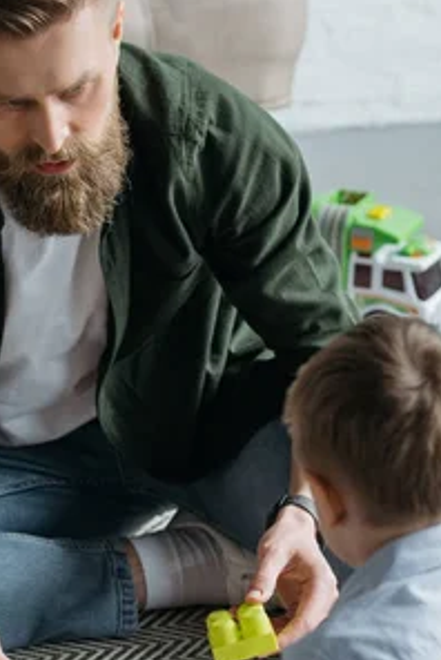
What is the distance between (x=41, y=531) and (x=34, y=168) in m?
0.45

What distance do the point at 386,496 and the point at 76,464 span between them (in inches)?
32.3

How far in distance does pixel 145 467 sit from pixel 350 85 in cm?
178

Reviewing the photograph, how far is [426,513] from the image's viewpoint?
119 cm

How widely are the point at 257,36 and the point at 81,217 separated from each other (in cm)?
110

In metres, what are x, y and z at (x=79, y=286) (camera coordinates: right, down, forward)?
(-0.13, -0.04, 1.84)

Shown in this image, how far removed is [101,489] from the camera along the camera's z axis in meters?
1.98

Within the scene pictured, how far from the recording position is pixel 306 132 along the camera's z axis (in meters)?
3.61

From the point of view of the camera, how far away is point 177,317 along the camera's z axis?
191 cm

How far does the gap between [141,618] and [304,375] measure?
784 millimetres

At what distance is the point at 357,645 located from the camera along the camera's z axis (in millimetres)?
1164

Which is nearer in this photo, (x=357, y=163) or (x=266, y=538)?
(x=266, y=538)

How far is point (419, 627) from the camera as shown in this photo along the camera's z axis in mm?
1171

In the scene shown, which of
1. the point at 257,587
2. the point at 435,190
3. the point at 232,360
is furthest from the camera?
the point at 435,190

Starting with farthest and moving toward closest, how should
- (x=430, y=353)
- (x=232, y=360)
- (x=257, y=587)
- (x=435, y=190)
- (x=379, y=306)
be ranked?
(x=435, y=190) > (x=379, y=306) > (x=232, y=360) > (x=257, y=587) > (x=430, y=353)

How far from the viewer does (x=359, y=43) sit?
11.8 ft

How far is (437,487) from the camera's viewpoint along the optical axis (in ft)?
3.87

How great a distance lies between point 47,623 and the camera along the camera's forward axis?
1878 mm

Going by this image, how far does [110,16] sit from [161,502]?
570 millimetres

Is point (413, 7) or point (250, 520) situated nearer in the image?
point (250, 520)

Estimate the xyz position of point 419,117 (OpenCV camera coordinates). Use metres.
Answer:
(0.37, -0.39, 3.68)

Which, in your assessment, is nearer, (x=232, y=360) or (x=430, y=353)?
(x=430, y=353)

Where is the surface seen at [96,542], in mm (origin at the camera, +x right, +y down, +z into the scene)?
(-121, 209, 1930)
